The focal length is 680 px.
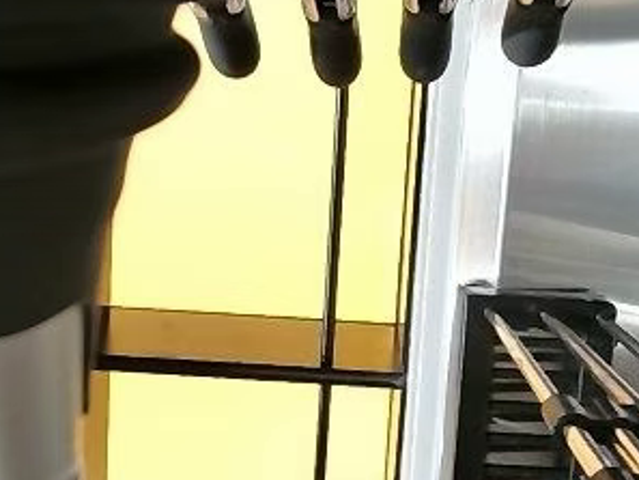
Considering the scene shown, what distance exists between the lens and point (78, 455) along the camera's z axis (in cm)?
7.9

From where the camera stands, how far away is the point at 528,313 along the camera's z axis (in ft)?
1.306

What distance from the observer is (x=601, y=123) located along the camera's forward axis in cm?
42.9

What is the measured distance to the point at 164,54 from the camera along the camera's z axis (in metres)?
0.060

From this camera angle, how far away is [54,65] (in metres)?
0.054

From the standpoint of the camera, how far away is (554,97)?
16.84 inches

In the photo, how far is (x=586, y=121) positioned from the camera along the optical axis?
1.407 ft

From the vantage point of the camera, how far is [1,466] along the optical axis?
0.070 meters

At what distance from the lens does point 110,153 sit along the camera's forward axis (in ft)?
0.200
